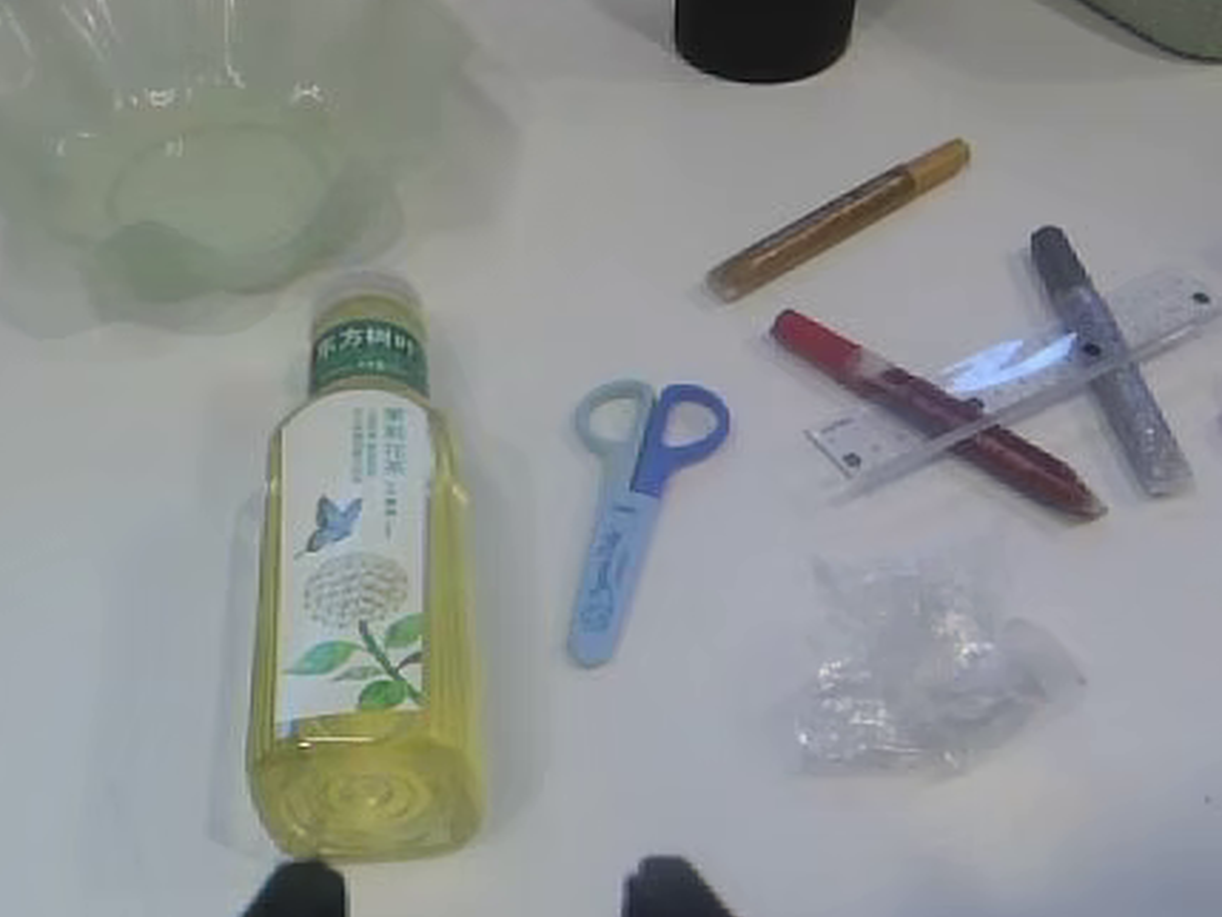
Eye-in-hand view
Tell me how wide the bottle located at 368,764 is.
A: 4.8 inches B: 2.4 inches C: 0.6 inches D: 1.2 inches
B
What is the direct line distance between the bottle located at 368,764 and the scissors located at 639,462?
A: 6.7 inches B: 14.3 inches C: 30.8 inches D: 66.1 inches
A
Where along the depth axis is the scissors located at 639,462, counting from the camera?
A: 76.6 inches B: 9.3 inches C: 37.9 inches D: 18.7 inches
D
